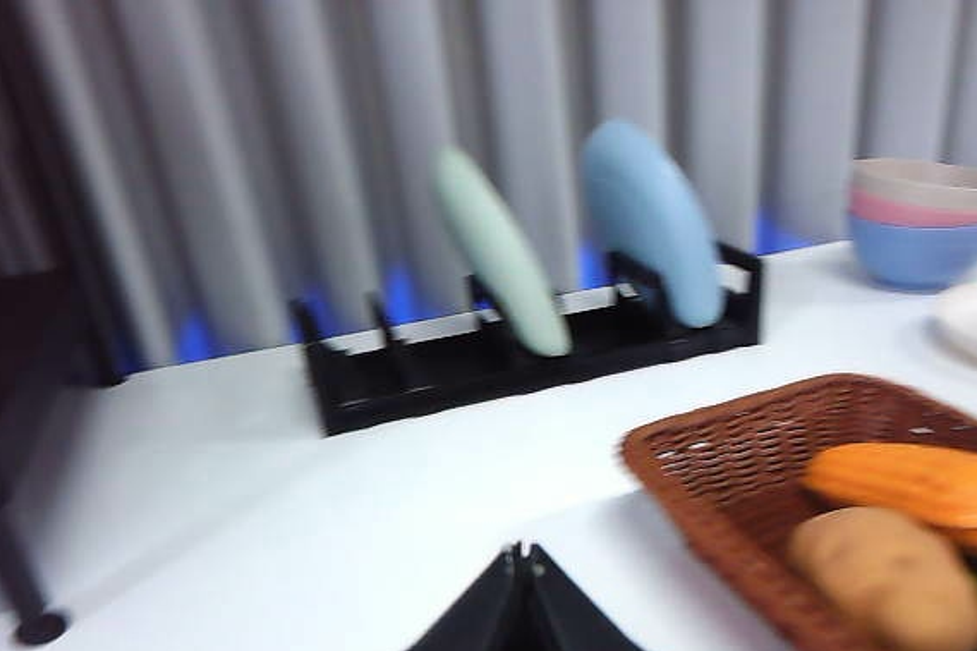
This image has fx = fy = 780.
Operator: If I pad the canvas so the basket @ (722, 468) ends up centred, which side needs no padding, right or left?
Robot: Left
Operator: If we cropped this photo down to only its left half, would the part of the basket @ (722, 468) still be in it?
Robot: No
